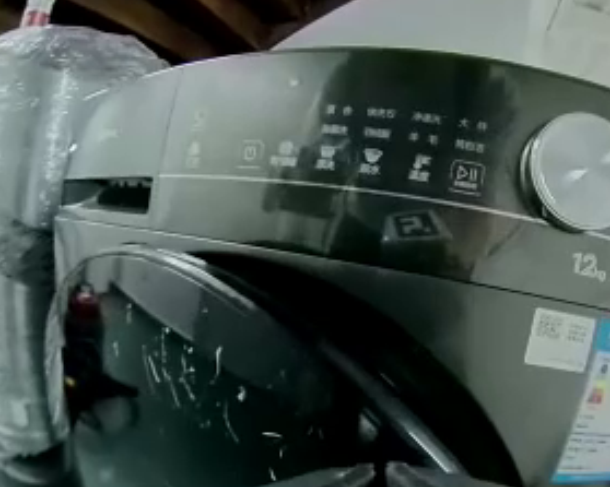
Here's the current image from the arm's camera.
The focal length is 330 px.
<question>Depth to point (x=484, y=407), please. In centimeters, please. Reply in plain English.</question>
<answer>Along the camera's viewing axis, point (x=484, y=407) is 15 cm out.</answer>
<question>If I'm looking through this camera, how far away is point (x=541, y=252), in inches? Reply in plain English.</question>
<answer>Relative to the camera, point (x=541, y=252) sits at a depth of 6 in.</answer>
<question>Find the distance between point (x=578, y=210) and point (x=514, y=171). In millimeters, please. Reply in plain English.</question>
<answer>Going straight from point (x=578, y=210) to point (x=514, y=171) covers 39 mm.</answer>
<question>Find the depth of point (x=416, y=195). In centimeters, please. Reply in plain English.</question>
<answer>Seen from the camera, point (x=416, y=195) lies at a depth of 17 cm.</answer>
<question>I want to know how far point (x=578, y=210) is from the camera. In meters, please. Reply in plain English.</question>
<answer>Point (x=578, y=210) is at a depth of 0.13 m.</answer>
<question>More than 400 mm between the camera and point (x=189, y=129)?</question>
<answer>no</answer>
